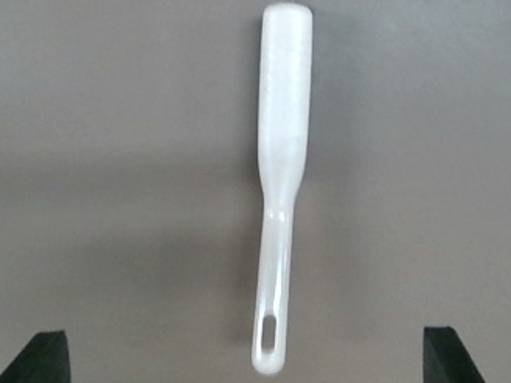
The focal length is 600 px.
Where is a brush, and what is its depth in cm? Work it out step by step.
Pixel: (280, 188)
Opposite edges: (275, 374), (287, 4)
Size in pixels = sqrt((287 - 275)^2 + (374 - 4)^2) = 370 px
Physical size: about 27.6 cm
Distance from the camera = focal length * physical size / size in pixels = 600 * 27.6 / 370 = 44.8 cm
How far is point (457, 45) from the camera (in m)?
0.498
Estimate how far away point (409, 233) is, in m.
0.511
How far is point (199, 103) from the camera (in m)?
0.514
